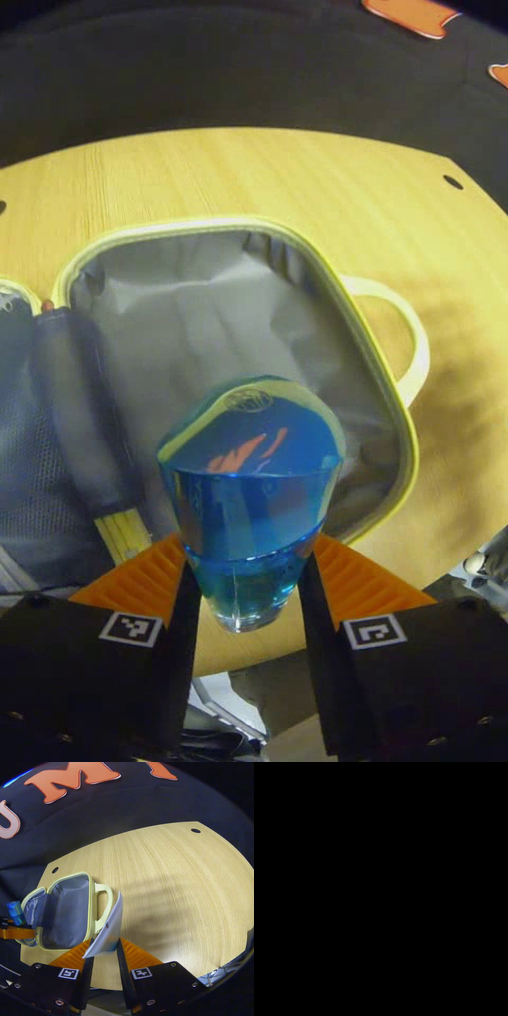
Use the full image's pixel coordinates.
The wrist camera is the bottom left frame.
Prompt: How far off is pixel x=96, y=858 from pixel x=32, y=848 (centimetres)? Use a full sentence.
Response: Pixel x=32, y=848 and pixel x=96, y=858 are 44.2 centimetres apart.

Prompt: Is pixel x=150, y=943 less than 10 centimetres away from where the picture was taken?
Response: no

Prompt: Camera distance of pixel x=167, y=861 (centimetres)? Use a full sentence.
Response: From where the picture was taken, pixel x=167, y=861 is about 39.2 centimetres away.

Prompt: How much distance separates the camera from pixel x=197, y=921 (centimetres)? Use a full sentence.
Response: From the viewpoint of this photo, pixel x=197, y=921 is 25.0 centimetres away.

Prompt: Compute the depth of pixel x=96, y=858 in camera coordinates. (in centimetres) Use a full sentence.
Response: Measured from the camera, pixel x=96, y=858 is 52.1 centimetres away.

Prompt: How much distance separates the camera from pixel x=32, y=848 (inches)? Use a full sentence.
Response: The distance between the lens and pixel x=32, y=848 is 18.7 inches.

